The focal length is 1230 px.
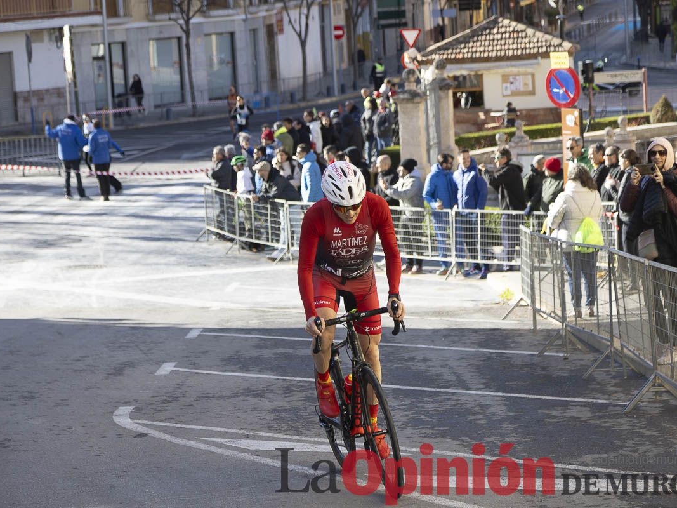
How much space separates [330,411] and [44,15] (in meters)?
47.5

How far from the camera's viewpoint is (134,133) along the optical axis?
47996mm

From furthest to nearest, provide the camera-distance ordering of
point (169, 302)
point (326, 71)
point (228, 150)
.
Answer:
point (326, 71) → point (228, 150) → point (169, 302)

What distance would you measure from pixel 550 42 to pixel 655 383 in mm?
30876

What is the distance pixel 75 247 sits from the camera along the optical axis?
21312 millimetres

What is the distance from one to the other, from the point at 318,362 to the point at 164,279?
406 inches

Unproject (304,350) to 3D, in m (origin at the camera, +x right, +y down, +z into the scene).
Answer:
(-0.34, 0.99, 12.61)

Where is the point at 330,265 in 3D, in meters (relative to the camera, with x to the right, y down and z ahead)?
(-0.05, 0.08, 7.98)

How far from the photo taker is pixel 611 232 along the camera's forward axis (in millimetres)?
15457

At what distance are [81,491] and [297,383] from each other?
3.59m

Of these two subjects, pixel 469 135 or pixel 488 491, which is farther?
pixel 469 135

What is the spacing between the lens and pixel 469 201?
17603 mm

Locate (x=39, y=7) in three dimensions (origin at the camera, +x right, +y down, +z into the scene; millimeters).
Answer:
(-12762, -10526, 52543)

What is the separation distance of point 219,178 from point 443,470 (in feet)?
46.6

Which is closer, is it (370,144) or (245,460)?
(245,460)

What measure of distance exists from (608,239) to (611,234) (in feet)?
0.23

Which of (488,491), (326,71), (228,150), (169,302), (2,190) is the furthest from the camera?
(326,71)

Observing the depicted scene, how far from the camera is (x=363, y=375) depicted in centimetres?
749

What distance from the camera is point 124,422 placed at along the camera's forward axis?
971 centimetres

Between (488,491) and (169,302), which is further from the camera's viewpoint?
(169,302)

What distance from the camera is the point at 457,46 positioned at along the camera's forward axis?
40.2 metres

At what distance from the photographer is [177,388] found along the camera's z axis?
1100cm

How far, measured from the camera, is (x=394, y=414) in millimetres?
9702
